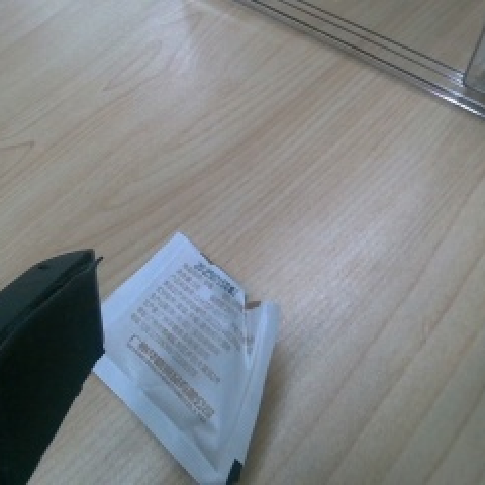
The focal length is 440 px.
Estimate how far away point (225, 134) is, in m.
0.171
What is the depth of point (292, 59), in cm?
18.7
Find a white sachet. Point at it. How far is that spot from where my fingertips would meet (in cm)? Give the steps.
Where the fingertips would meet: pixel (286, 271), depth ≈ 11.4 cm
White sachet: pixel (184, 350), depth ≈ 12.6 cm
Ahead = object depth − fingertip depth = 12.6 − 11.4 = 1.2 cm
Right of the fingertips ≈ -2.8 cm
Down from the fingertips ≈ 2.3 cm
Distance = √(ahead² + right² + down²) = √(1.2² + (-2.8)² + 2.3²) = 3.8 cm
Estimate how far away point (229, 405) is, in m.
0.114
